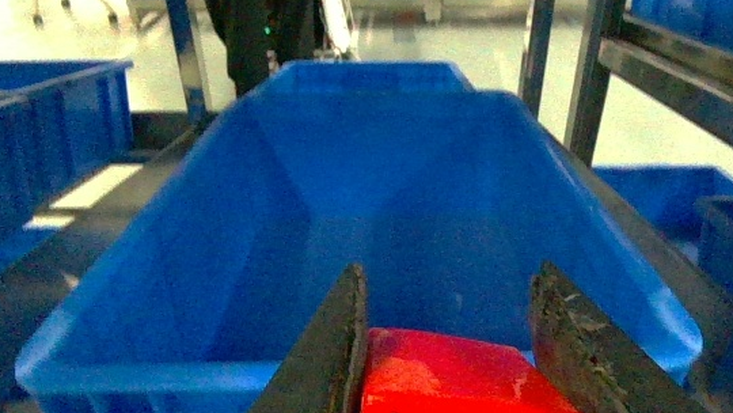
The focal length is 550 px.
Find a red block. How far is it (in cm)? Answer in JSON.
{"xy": [467, 406], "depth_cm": 7.1}
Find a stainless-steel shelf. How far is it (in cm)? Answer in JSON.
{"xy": [540, 36], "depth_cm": 101.7}
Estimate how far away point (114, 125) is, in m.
1.037
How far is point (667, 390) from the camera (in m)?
0.068
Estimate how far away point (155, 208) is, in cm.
38.6
